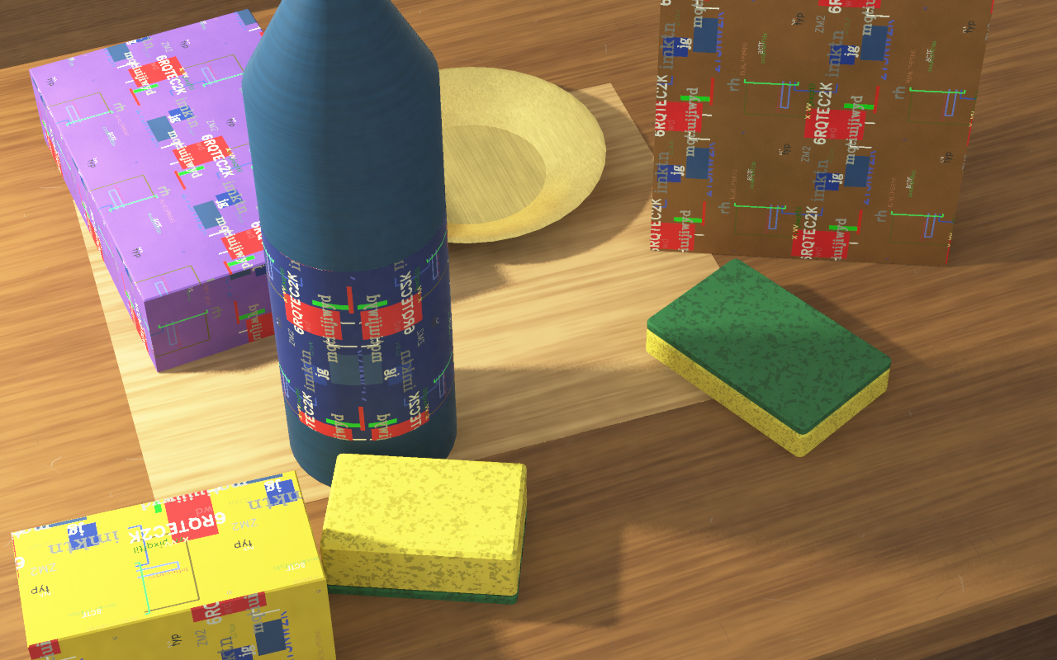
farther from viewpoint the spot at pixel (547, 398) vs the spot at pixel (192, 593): spot at pixel (547, 398)
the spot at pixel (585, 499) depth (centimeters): 105.4
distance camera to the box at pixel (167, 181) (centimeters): 114.9
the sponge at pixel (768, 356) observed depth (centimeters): 109.1
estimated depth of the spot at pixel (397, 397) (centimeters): 101.3
